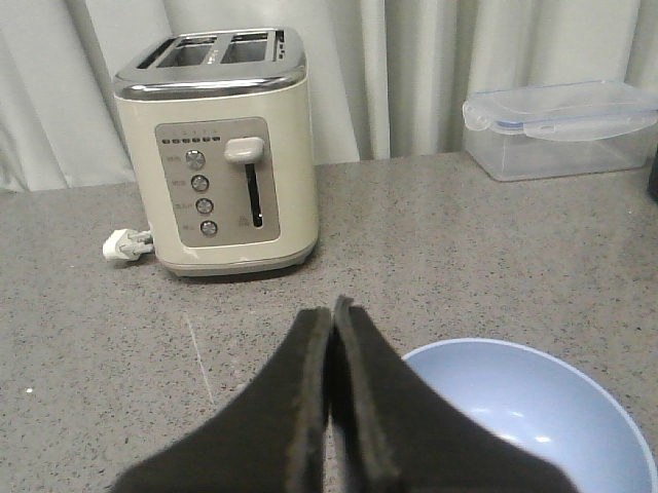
> Tell me the width of the cream toaster in the real world.
A) 12 in B) 6 in
B
